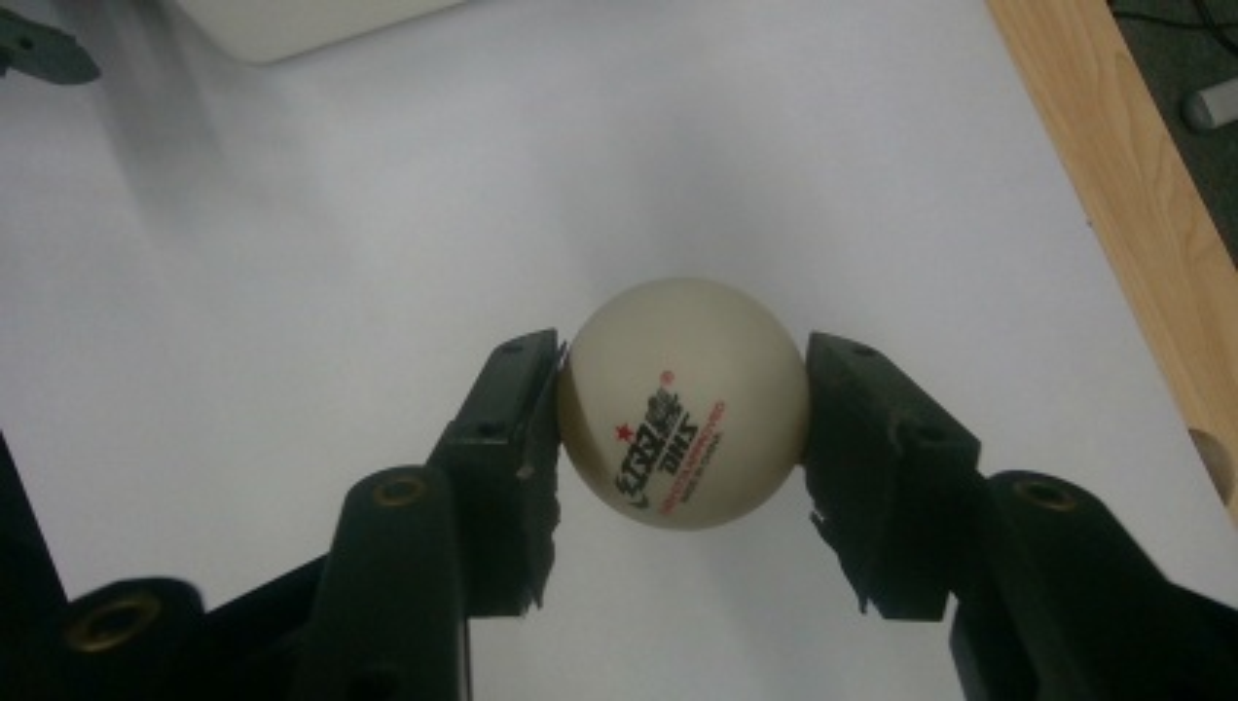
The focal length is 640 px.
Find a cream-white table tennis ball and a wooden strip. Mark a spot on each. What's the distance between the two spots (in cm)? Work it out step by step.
Cream-white table tennis ball: at (684, 375), depth ≈ 8.7 cm
Wooden strip: at (1140, 200), depth ≈ 36.0 cm
Gap in the image plane ≈ 30.3 cm
Depth gap = 36.0 − 8.7 = 27.3 cm
Total distance = √(gap in the image plane² + depth gap²) = √(30.3² + 27.3²) = 40.8 cm
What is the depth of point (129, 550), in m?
0.254
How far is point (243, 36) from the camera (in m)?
0.250
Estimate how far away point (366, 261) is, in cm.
27.9
